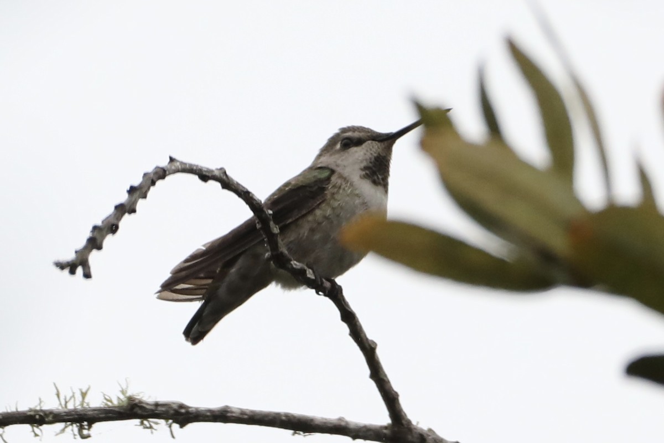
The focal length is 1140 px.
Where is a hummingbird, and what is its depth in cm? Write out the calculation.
Position in the image: (298, 223)
Endpoints: (185, 329), (419, 124)
Apparent size = √((419 - 185)² + (329 - 124)²) = 311 px
Physical size ≈ 8.8 cm
Distance = focal length × physical size / apparent size = 1140 × 8.8 / 311 = 32.3 cm
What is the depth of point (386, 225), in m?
0.133
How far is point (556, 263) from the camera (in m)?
0.132
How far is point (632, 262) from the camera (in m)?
0.130
